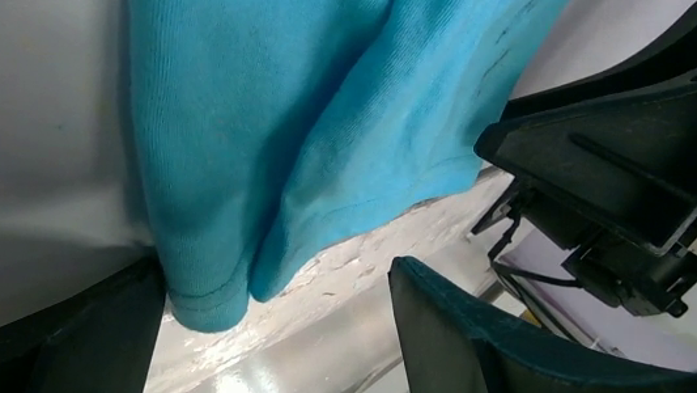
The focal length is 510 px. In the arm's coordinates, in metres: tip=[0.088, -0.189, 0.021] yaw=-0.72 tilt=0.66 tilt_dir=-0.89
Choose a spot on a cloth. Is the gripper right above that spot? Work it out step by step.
Cloth: at (331, 38)
Going straight down, the gripper lands at: (269, 258)
Offset right in the image: about 0.030 m
Offset up in the image: about 0.057 m
Image right, in the arm's axes = (cos(yaw), sin(yaw)) = (cos(-0.72), sin(-0.72)) = (0.752, -0.659)
Image up, in the arm's axes = (-sin(yaw), cos(yaw)) = (0.659, 0.752)
Move = offset right * image right + offset up * image up = 0.030 * (0.752, -0.659) + 0.057 * (0.659, 0.752) = (0.060, 0.023) m
New position = tip + move = (0.088, -0.189) + (0.060, 0.023) = (0.148, -0.166) m
Distance to move = sqrt(0.060^2 + 0.023^2) = 0.064 m
Lined up (within 0.02 m)? 0.064 >= 0.02, so no
